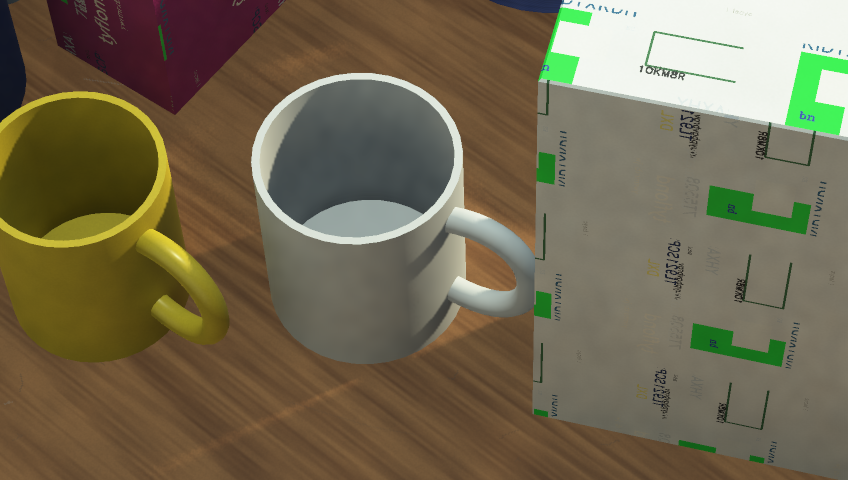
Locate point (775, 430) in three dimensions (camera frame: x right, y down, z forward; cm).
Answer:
(12.7, 6.9, 86.5)

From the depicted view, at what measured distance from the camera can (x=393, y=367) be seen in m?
0.916

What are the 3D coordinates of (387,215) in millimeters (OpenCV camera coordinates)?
(-14, -10, 950)

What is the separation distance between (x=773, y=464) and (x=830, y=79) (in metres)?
0.205

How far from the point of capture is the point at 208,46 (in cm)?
98.0

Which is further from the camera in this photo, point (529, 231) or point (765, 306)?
point (529, 231)

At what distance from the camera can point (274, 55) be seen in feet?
3.288

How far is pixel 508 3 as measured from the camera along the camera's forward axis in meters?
1.006

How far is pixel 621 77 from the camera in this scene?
0.731 meters

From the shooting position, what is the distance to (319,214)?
0.951 meters

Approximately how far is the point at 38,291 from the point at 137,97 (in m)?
0.135

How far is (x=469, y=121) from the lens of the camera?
98.0 centimetres

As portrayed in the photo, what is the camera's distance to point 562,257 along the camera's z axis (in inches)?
31.83

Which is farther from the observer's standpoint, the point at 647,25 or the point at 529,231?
the point at 529,231

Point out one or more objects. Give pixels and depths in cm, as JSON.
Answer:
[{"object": "mug", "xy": [372, 186], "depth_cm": 94.7}]

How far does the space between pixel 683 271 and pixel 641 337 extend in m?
0.048

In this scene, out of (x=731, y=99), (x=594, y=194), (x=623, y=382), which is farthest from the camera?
(x=623, y=382)
